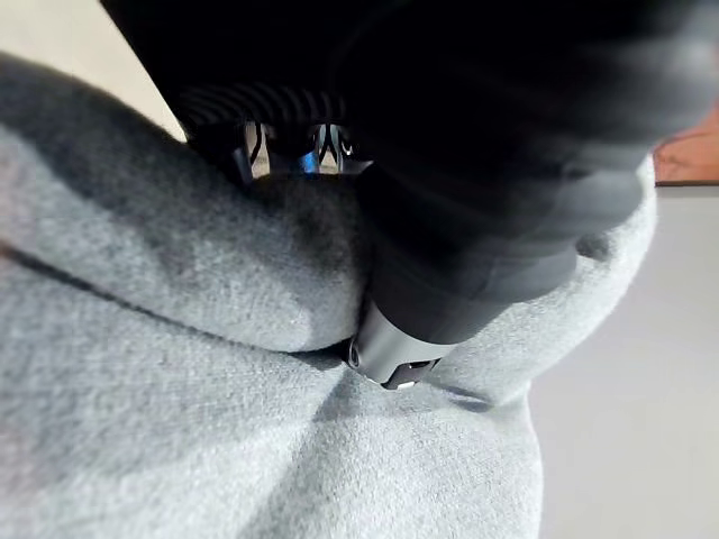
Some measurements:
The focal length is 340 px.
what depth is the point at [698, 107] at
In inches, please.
~1.9 inches
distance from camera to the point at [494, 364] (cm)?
~9.5 centimetres
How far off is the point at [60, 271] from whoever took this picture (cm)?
~6.3 centimetres
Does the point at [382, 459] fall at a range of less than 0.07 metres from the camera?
Nope
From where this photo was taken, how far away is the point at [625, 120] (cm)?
~4.6 centimetres
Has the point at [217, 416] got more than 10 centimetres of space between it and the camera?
Nope
